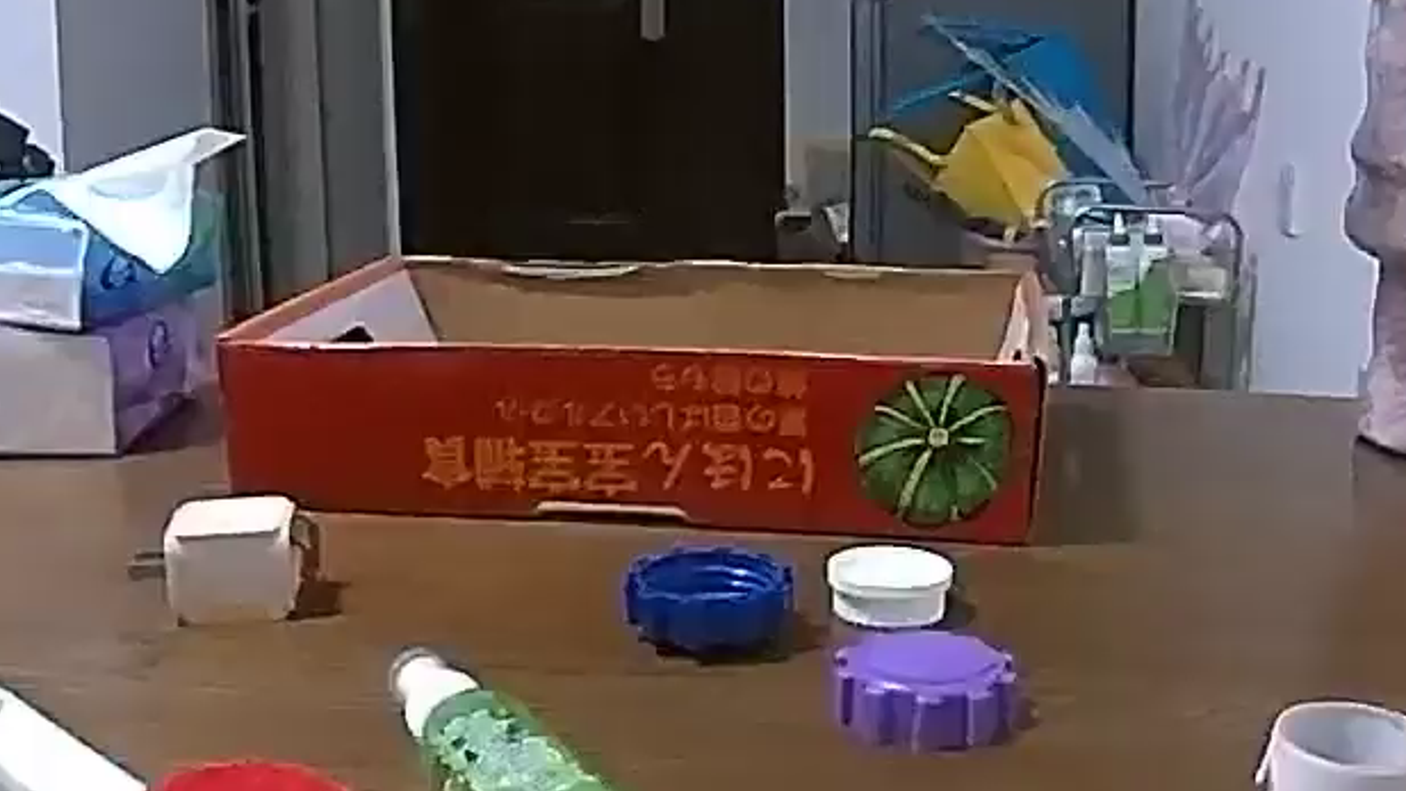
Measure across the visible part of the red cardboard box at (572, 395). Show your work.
Actual size ~ 32.4 cm
Edges: (221, 388), (1043, 406)
Size in pixels = sqrt((1043 - 221)**2 + (406 - 388)**2) = 822 px
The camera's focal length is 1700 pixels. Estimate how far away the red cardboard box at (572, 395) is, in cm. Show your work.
Distance = focal length * actual size / size in pixels = 1700 * 32.4 / 822 = 67.0 cm
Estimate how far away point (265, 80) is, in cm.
414.6
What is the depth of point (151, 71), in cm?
332.0
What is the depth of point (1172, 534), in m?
0.645
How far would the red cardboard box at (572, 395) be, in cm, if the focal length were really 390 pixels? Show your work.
Distance = focal length * actual size / size in pixels = 390 * 32.4 / 822 = 15.4 cm
